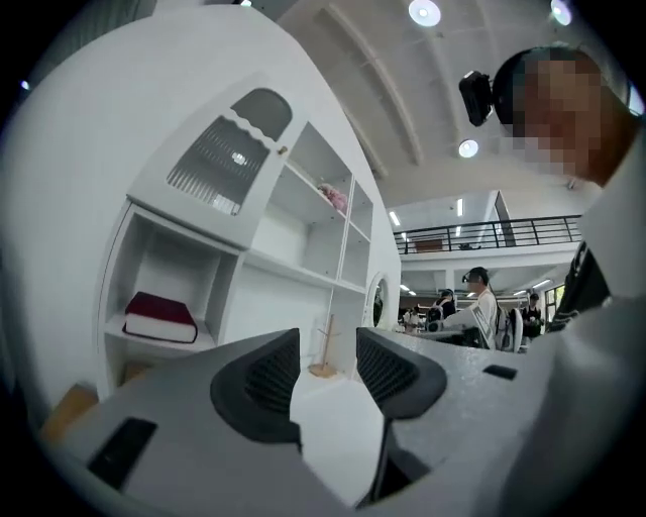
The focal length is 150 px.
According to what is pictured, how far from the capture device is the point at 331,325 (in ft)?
2.810

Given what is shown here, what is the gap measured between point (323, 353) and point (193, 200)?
959mm

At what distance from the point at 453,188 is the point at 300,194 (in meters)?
6.233

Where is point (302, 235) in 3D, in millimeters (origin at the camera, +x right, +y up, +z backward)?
(-131, 108, -826)

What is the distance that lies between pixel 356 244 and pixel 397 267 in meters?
1.718

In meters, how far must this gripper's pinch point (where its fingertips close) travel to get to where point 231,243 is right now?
0.328

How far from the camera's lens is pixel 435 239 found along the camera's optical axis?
4.096 metres

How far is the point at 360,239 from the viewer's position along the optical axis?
0.925 meters

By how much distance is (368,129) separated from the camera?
4096mm

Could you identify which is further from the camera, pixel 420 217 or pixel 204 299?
pixel 420 217

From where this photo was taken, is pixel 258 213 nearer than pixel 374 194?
Yes

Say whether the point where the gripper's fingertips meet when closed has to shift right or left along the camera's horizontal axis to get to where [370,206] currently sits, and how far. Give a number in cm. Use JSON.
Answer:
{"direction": "right", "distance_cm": 31.3}

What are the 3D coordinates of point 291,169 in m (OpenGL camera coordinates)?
(-0.122, 0.301, -0.483)

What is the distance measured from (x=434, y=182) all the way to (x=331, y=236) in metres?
6.071

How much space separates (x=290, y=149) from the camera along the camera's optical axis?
46.0 cm

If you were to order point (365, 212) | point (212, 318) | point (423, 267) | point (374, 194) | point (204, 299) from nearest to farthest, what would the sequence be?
point (212, 318), point (204, 299), point (365, 212), point (374, 194), point (423, 267)

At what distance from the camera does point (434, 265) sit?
3.673 metres

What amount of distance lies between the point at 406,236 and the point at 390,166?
2.979m

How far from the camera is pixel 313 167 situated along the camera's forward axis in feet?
2.707

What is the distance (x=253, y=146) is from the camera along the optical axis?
368 millimetres

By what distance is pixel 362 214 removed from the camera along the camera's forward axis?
1.057 m

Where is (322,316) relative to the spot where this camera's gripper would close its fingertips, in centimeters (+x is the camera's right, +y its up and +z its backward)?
(-3.1, -33.5, -81.5)

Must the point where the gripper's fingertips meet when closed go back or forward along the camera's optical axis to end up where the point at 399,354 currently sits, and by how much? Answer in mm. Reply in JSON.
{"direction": "back", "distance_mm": 53}

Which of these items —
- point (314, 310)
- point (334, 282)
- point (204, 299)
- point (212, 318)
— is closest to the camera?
point (212, 318)

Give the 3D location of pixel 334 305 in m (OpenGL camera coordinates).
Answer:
(0.053, -0.315, -0.930)

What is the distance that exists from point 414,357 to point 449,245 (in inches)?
200.75
